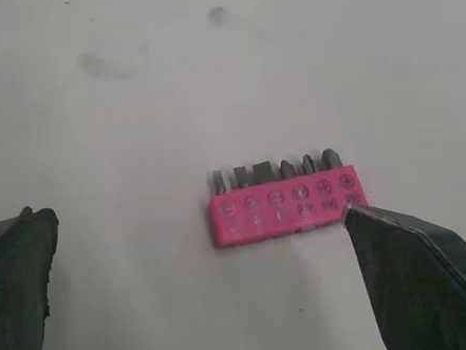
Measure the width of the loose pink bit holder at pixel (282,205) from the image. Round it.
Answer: 2cm
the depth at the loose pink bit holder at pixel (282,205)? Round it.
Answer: 13cm
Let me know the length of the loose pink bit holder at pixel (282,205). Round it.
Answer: 5cm
